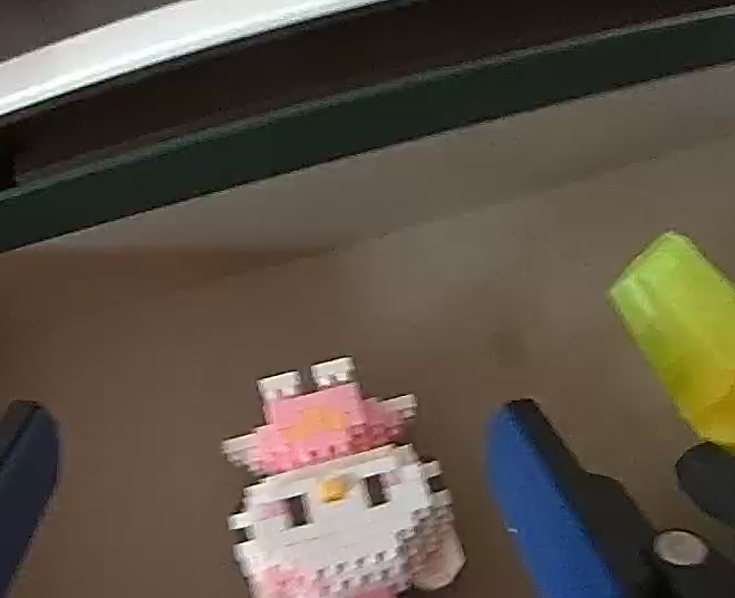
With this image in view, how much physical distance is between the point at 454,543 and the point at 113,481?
85 millimetres

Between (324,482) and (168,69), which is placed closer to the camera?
(324,482)

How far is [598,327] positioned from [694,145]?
0.233 feet

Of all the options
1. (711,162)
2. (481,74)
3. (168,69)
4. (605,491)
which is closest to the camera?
(605,491)

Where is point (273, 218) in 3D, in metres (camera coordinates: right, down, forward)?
(-0.023, -0.020, 0.169)

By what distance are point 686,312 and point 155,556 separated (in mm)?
128

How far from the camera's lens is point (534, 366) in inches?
6.77

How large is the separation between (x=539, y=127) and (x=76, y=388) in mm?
139

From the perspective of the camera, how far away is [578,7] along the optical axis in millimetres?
831

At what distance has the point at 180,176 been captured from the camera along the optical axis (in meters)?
0.149

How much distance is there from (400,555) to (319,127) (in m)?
0.092

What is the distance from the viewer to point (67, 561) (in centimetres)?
14.9

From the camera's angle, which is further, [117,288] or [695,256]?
[117,288]

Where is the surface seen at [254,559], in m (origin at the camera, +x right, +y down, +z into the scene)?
(-0.020, 0.051, 0.126)

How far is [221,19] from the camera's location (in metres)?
0.723

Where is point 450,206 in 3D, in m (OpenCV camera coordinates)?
(0.023, -0.025, 0.185)

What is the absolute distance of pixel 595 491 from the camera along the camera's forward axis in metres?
0.092

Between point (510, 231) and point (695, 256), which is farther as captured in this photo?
point (510, 231)

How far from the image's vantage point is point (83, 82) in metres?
0.697

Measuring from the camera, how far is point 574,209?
19.1 centimetres

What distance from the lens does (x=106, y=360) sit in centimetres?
17.5

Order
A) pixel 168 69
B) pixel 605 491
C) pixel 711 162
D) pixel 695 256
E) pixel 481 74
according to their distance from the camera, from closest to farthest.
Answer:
pixel 605 491 < pixel 695 256 < pixel 481 74 < pixel 711 162 < pixel 168 69

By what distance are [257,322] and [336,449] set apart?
0.168 feet
